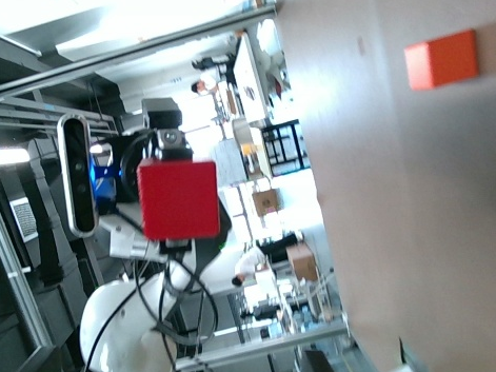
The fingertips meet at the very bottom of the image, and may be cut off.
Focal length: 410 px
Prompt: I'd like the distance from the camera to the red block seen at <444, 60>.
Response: approximately 0.421 m

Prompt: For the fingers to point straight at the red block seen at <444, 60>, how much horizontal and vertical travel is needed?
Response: 0.256 m to the right, then 0.185 m up

